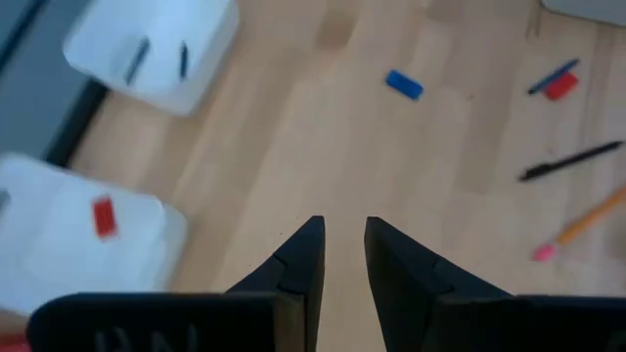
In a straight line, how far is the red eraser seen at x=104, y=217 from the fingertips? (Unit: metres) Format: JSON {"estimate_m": 0.388}
